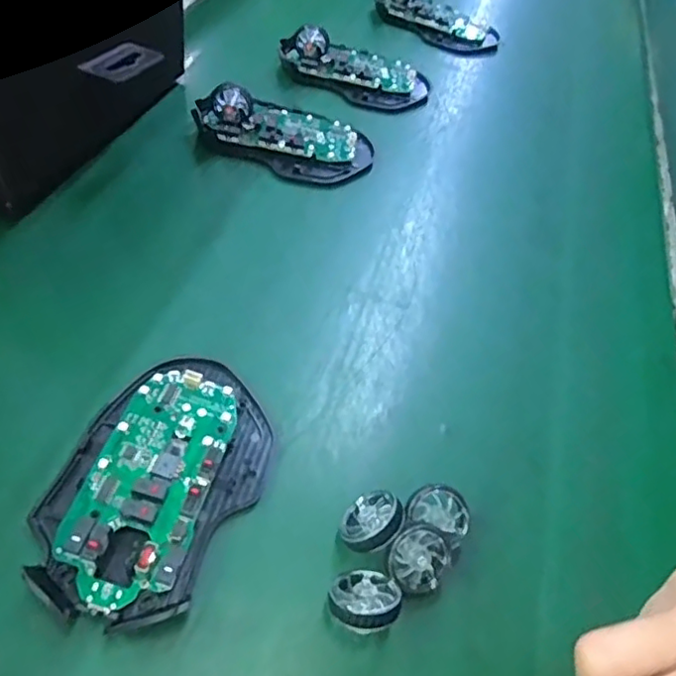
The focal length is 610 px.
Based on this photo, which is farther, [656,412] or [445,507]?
[656,412]

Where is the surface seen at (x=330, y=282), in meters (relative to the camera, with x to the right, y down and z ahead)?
(-0.004, -0.031, 0.344)

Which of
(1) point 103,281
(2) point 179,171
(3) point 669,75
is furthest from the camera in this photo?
(3) point 669,75

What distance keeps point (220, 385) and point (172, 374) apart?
21mm

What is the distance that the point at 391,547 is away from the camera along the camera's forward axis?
23.3 centimetres

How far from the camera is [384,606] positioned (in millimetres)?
215

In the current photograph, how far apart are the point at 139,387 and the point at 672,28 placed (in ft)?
2.416

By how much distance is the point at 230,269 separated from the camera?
1.098ft

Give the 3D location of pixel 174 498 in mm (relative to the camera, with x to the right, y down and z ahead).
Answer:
(-64, 62, 237)

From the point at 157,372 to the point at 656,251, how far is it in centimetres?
34.2

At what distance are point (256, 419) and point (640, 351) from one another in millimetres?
229

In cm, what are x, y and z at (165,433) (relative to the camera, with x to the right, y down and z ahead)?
(-7.2, 4.0, 25.2)

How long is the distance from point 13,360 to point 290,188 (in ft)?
0.618

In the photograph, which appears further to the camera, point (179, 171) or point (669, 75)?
point (669, 75)

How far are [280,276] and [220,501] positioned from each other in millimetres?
140

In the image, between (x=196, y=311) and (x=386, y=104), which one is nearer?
(x=196, y=311)

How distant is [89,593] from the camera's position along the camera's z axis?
21.0cm

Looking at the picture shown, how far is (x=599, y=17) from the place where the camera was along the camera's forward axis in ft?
2.399

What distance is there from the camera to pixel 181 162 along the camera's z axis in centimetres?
37.8

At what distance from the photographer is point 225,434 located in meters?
0.257

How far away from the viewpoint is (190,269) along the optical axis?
330 mm

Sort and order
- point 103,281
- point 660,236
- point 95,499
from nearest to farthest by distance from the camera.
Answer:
point 95,499, point 103,281, point 660,236

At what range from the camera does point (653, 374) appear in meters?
0.342
